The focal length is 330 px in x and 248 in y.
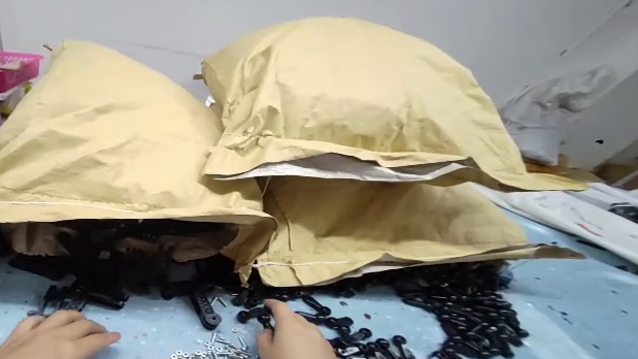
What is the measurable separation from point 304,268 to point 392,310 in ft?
0.57

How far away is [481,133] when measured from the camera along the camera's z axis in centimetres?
64.6

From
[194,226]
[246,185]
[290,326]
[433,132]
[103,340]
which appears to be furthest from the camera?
[433,132]

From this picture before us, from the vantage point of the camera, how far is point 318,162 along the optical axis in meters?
0.47

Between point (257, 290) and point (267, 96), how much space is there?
35.9cm

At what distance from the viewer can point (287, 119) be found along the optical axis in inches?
19.70

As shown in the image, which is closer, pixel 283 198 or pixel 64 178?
pixel 64 178

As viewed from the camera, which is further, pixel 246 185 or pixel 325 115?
pixel 325 115

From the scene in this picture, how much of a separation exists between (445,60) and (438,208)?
0.31m

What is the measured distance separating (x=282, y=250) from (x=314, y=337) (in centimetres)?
16.9

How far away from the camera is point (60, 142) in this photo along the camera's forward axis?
0.30m

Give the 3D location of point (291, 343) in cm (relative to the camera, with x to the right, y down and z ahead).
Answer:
(-2.1, 21.5, 31.5)

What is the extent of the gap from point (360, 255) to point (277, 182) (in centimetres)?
20.2

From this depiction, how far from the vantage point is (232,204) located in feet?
1.23

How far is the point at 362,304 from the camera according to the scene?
53.1 centimetres

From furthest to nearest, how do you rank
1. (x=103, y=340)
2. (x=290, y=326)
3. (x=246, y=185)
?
(x=246, y=185)
(x=290, y=326)
(x=103, y=340)

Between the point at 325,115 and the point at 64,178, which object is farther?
the point at 325,115

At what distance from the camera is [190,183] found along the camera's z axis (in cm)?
37.5

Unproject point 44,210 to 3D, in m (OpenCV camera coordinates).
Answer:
(-0.257, 0.034, 0.247)

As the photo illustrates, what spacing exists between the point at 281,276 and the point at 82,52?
61.6cm

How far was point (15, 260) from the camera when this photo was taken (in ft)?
0.97

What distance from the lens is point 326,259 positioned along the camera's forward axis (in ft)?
1.71

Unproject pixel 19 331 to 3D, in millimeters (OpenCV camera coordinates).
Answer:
(-243, 172, 190)
